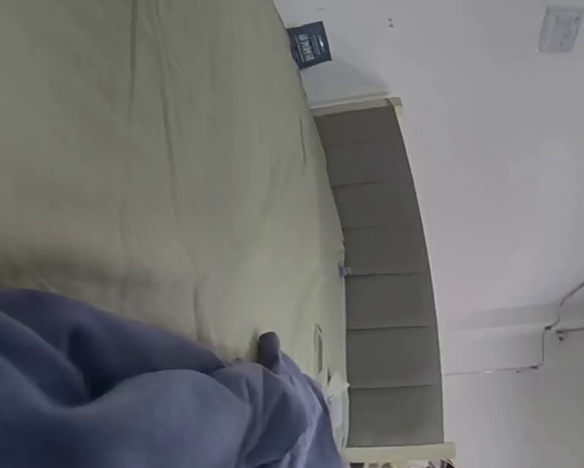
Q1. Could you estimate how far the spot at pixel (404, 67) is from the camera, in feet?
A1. 5

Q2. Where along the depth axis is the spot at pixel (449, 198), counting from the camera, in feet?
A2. 8

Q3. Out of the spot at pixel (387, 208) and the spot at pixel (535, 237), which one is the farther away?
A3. spot at pixel (535, 237)

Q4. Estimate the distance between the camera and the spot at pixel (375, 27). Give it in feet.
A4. 4

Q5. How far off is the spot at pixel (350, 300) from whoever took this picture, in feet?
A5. 4

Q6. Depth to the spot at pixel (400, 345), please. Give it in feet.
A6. 4

